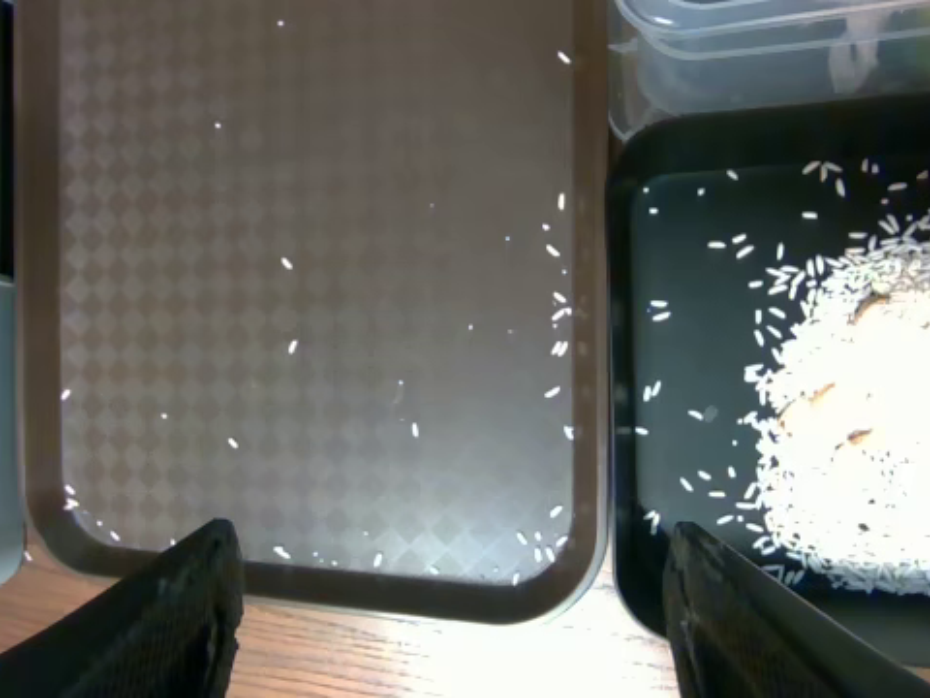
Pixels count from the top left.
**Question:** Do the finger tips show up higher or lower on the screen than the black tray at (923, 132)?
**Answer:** In the photo, the finger tips appear lower than the black tray at (923, 132).

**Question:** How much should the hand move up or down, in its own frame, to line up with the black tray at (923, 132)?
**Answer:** For the arm to point straight at the black tray at (923, 132), its up/down shift in the end effector's frame is 4.8 cm up.

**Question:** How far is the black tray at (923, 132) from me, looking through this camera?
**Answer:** Looking through the camera, the black tray at (923, 132) is about 22.6 cm away.

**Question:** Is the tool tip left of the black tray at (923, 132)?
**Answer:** yes

